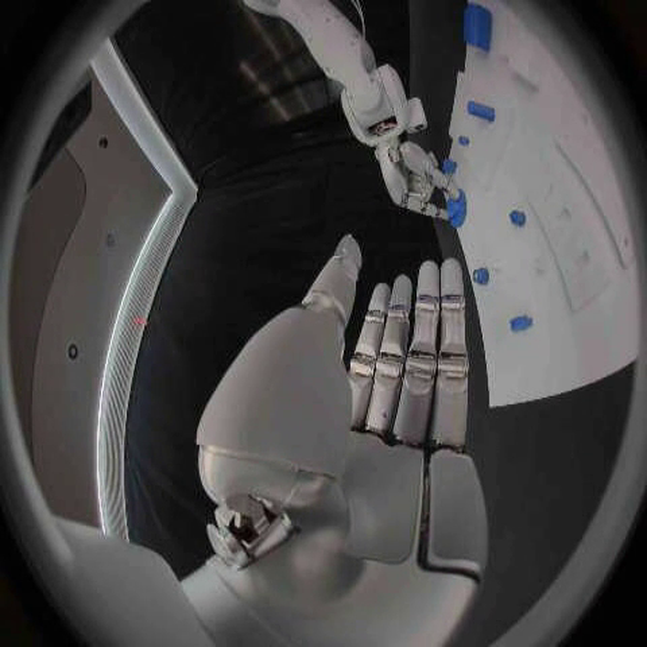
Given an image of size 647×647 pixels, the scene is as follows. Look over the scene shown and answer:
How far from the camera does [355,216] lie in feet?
2.613

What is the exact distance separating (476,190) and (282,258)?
73.8cm

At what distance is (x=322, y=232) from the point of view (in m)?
0.799

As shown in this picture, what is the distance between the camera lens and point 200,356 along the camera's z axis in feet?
2.357

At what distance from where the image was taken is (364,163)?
913 mm

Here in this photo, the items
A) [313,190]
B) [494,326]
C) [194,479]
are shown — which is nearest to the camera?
[494,326]

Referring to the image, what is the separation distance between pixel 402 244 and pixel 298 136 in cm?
93.9

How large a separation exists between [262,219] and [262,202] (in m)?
0.121

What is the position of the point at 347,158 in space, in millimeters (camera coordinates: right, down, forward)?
(116, -804, 952)

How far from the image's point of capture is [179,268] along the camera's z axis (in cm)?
92.8

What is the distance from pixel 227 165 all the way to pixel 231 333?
1.104m

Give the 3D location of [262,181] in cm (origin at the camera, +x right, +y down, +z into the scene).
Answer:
(-42.6, -73.8, 101.8)

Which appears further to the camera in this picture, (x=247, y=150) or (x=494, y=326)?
(x=247, y=150)

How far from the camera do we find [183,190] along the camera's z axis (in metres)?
1.062

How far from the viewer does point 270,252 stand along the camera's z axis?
32.21 inches

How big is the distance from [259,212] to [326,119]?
2.222ft

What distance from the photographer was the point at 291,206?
2.910ft

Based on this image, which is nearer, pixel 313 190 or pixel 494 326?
pixel 494 326

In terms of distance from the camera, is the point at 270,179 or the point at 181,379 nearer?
the point at 181,379

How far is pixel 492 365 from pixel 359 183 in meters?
0.921

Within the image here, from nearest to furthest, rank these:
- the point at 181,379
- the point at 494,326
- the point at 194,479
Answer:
the point at 494,326 → the point at 194,479 → the point at 181,379

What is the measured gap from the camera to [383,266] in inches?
27.45

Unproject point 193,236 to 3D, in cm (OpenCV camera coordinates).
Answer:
(-90.9, -47.1, 99.8)
